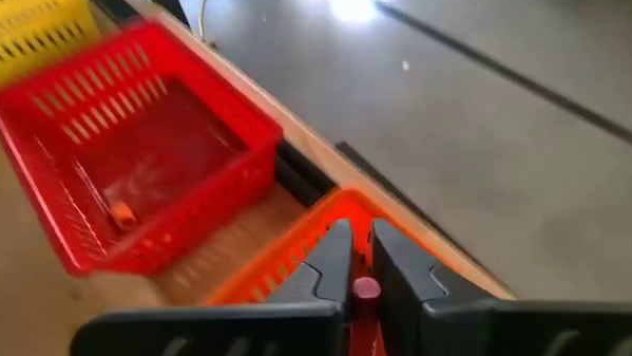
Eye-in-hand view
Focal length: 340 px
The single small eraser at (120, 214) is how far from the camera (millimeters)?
221 millimeters.
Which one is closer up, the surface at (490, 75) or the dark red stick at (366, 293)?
The dark red stick at (366, 293).
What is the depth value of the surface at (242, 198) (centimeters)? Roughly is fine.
20 centimeters.
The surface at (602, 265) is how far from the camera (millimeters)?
1012 millimeters.
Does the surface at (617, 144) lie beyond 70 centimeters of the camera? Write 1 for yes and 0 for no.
1
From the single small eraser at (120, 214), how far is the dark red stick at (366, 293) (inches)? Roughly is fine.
8 inches.
